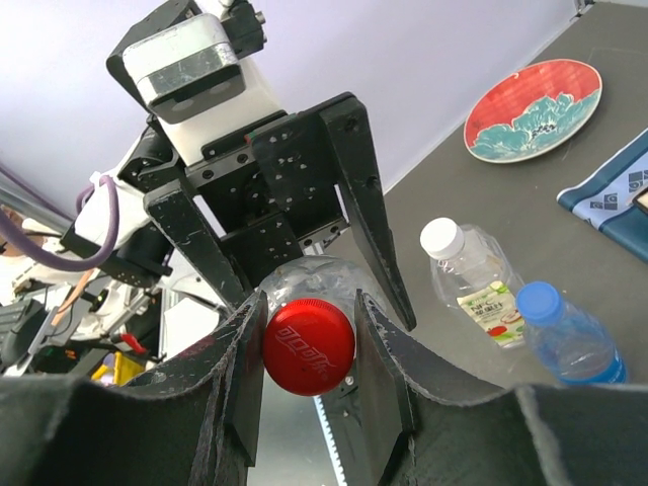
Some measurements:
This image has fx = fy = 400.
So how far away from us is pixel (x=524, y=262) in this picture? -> about 56.3 cm
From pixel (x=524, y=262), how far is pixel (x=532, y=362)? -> about 14.4 cm
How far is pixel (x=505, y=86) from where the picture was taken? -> about 73.0 cm
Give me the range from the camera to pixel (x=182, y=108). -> about 17.3 cm
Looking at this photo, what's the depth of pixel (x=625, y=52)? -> about 62.8 cm
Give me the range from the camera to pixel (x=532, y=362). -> about 49.2 cm
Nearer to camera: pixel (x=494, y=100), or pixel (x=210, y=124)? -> pixel (x=210, y=124)
